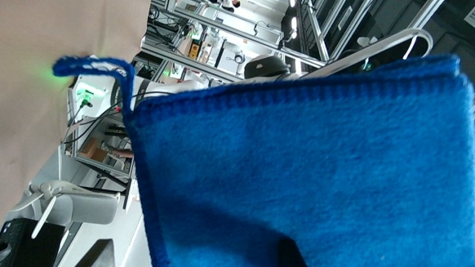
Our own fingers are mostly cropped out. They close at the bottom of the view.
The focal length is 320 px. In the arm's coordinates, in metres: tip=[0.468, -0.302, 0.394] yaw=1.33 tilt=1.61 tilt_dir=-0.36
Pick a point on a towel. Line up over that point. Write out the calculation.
Towel: at (304, 171)
Spot straight below the gripper: left of the picture
Error right in the picture ≈ 0.067 m
Error up in the picture ≈ 0.016 m
Picture right, in the arm's axes = (cos(yaw), sin(yaw)) = (cos(1.33), sin(1.33)) = (0.238, 0.971)
Picture up, in the arm's axes = (-sin(yaw), cos(yaw)) = (-0.971, 0.238)
Move = error right * picture right + error up * picture up = 0.067 * (0.238, 0.971) + 0.016 * (-0.971, 0.238) = (0.000, 0.069) m
Target = tip + move = (0.468, -0.302) + (0.000, 0.069) = (0.468, -0.233) m
Distance to move = sqrt(0.000^2 + 0.069^2) = 0.069 m
Lined up before moving (within 0.02 m)? 0.069 >= 0.02, so no
